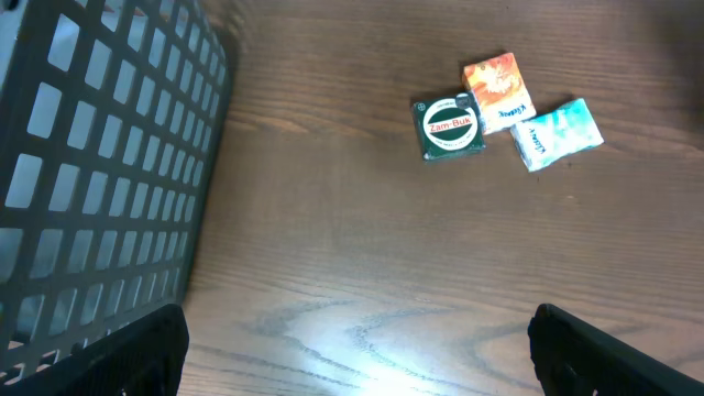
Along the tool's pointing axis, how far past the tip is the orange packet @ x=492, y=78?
12.5 inches
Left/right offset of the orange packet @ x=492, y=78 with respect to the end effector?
5.6 inches to the right
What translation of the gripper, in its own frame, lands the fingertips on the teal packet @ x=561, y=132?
8.1 inches to the right, 1.0 inches down, 10.9 inches forward
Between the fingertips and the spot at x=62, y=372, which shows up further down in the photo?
the spot at x=62, y=372
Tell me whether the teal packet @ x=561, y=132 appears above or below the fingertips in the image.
above
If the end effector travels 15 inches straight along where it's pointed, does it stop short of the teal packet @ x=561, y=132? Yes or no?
no
